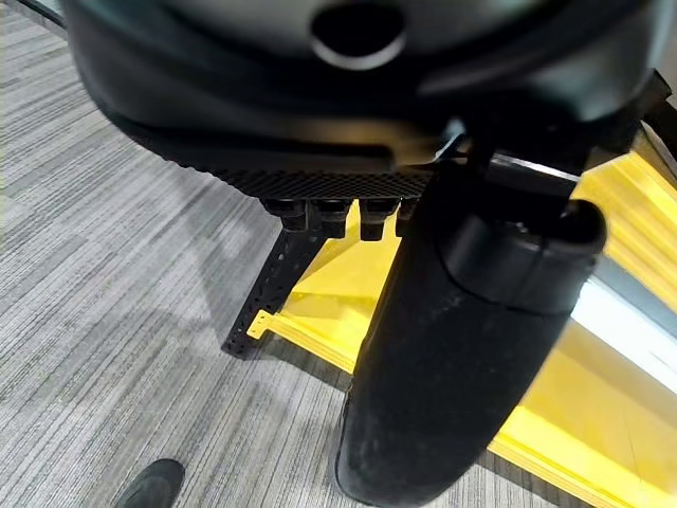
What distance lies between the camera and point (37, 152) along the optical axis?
614 millimetres

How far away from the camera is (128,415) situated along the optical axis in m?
0.49

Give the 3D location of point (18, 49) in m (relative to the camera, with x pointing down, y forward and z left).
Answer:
(-0.516, 0.707, 0.768)

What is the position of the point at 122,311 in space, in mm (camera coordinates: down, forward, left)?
(68, 551, 393)

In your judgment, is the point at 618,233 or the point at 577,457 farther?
the point at 577,457

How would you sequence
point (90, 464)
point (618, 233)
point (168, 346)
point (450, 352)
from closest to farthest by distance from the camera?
point (450, 352)
point (618, 233)
point (90, 464)
point (168, 346)

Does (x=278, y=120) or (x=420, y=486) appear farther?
(x=420, y=486)

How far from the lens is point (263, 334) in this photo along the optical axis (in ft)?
2.12

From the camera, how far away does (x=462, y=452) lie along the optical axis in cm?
7.8

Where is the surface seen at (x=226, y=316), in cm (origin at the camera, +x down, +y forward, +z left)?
(8.9, 62.9, 24.5)

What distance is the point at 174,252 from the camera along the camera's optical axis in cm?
64.4

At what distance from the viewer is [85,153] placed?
2.169ft

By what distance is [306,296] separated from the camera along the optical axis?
51.7cm

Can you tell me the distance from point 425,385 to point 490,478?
840 millimetres

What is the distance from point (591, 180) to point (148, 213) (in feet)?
2.41

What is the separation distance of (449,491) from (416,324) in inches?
30.12

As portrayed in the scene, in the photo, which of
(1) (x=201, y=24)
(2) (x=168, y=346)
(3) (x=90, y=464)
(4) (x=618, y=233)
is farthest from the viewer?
(2) (x=168, y=346)

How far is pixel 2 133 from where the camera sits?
23.59 inches

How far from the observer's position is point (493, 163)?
53mm

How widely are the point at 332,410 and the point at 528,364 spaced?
630mm

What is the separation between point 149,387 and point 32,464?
15.5 cm

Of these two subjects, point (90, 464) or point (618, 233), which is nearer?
point (618, 233)
